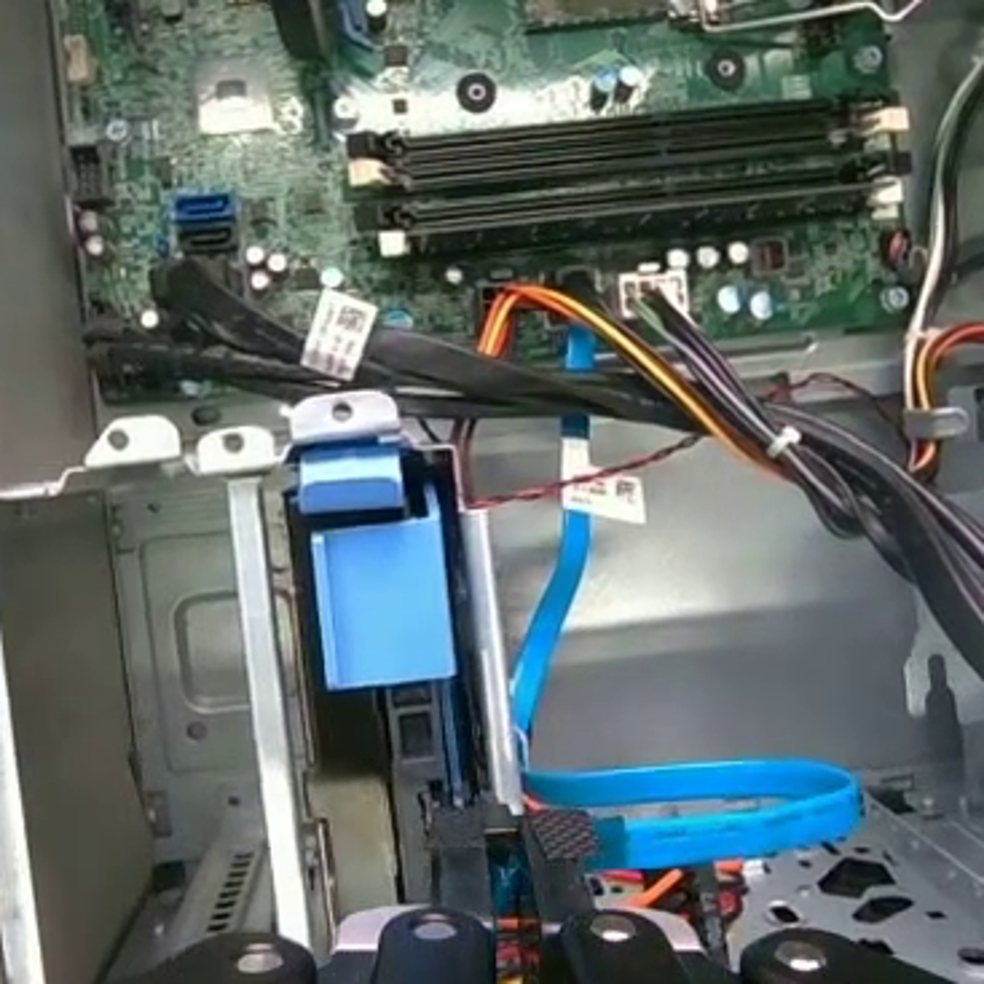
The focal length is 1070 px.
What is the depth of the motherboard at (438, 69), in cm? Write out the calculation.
True size ≈ 24.2 cm
Endpoints: (63, 69), (888, 69)
Apparent size = 888 − 63 = 825 px
Depth = focal length × true size ÷ apparent size = 1070 × 24.2 ÷ 825 = 31.4 cm
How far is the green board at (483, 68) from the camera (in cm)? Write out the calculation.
True size ≈ 24.0 cm
Endpoints: (65, 68), (886, 68)
Apparent size = 886 − 65 = 821 px
Depth = focal length × true size ÷ apparent size = 1070 × 24.0 ÷ 821 = 31.3 cm
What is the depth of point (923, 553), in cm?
23.3
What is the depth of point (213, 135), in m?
0.308
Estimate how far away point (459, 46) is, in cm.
31.2
